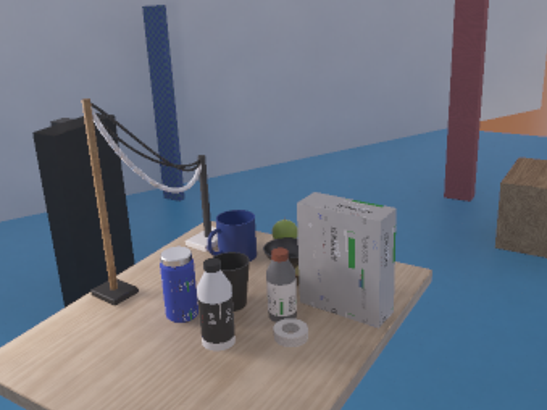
Q1. Does the mug @ (234, 233) or the bottle @ (215, 307) sit farther from the camera?
A1. The mug.

Q2. Depth check: is the point at (223, 286) in front of the point at (260, 292) from the camera's point of view?
A2. Yes.

Q3. Estimate the distance between the camera and the point at (257, 283).
A3. 1.28 meters.

